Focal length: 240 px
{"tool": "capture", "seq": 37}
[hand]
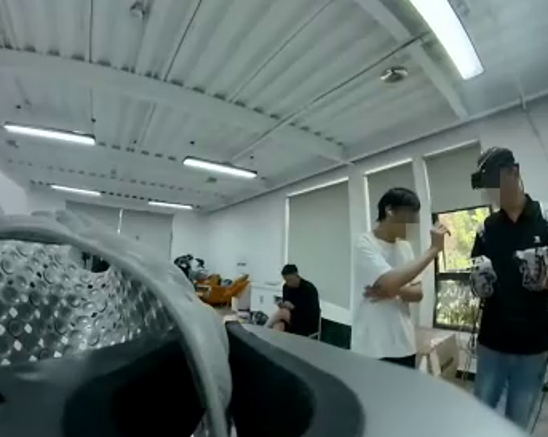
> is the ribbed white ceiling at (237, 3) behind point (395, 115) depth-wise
no
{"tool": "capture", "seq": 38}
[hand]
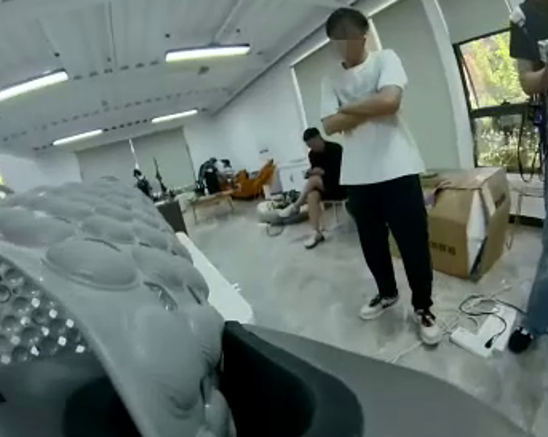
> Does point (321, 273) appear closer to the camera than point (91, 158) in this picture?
yes
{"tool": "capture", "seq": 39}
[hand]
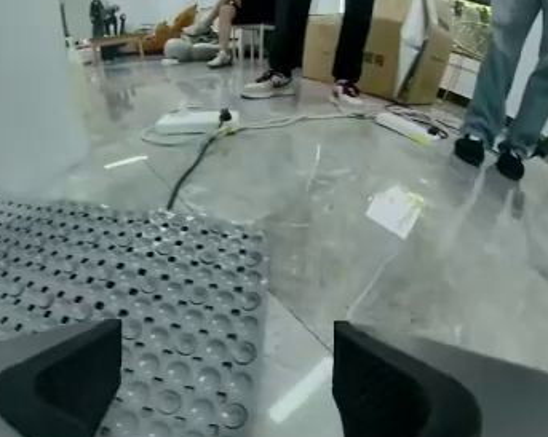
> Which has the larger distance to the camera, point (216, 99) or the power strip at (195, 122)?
point (216, 99)
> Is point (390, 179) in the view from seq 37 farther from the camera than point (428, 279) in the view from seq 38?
yes
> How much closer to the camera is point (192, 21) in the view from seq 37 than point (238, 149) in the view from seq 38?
4.47 m
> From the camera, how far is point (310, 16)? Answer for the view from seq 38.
2.90 m
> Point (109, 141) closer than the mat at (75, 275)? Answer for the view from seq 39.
no
